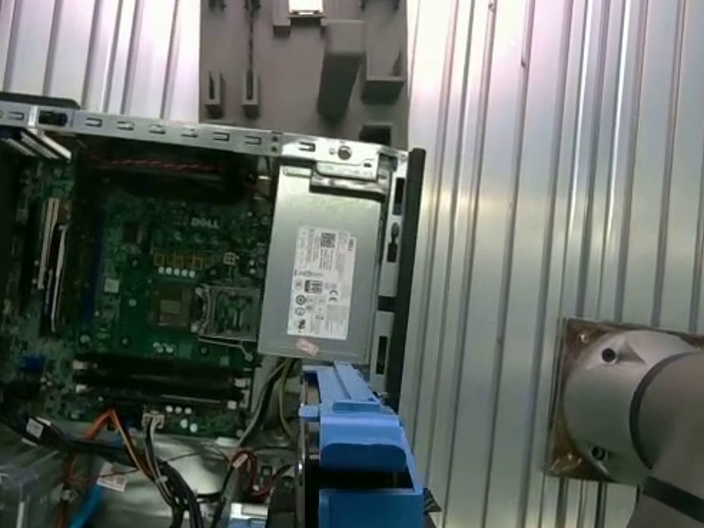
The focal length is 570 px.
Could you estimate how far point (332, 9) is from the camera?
57.8cm

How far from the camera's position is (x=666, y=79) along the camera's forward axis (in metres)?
0.62

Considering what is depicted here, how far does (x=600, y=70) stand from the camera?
0.62 metres

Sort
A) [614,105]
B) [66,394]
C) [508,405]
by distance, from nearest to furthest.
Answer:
[66,394]
[508,405]
[614,105]

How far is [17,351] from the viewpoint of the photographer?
1.663 feet

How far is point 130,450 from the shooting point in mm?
462

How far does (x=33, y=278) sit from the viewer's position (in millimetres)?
509

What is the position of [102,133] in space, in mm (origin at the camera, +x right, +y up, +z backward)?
(-172, 89, -382)

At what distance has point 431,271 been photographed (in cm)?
57.7

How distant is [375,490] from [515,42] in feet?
1.94

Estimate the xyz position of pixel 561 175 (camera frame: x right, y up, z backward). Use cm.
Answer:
(21.3, 9.0, -60.1)

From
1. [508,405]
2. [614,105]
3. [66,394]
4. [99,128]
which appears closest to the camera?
[99,128]

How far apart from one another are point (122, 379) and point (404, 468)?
1.498ft

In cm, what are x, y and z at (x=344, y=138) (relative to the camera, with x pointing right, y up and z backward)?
(-0.9, 12.4, -57.2)

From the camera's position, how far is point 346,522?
11.1cm

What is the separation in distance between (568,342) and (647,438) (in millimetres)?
131

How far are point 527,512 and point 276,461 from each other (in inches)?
10.14

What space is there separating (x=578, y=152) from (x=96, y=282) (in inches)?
19.68

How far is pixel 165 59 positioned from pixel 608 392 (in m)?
0.53

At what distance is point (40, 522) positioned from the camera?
41.1 centimetres

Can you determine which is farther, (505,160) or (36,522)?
(505,160)

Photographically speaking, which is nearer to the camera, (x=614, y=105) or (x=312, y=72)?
(x=312, y=72)

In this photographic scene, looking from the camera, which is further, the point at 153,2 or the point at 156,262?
the point at 153,2
